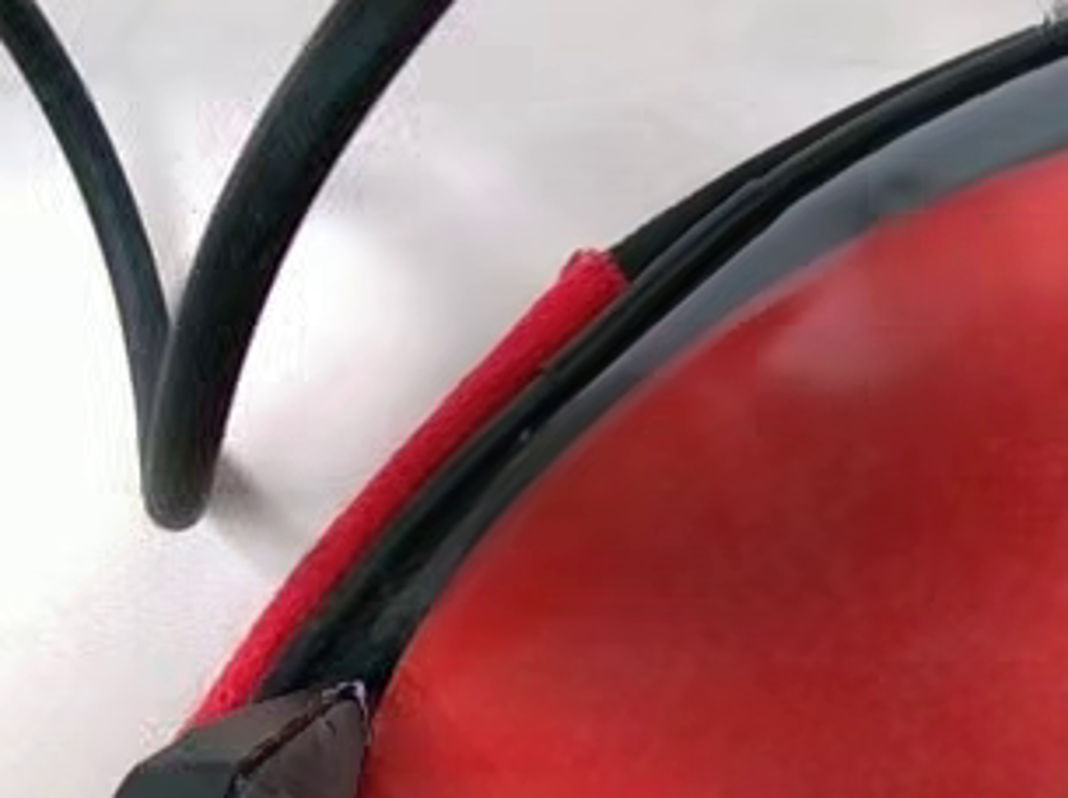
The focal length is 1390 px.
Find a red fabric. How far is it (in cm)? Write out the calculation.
Pixel: (586, 288)
Edges: (193, 718), (609, 259)
Span in the image = √((609 - 193)² + (718 - 259)²) = 619 px
Real span ≈ 4.8 cm
Depth = focal length · real span / span in the image = 1390 · 4.8 / 619 = 10.8 cm
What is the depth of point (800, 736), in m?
0.102
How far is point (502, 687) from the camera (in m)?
0.100
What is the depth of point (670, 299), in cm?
11.2
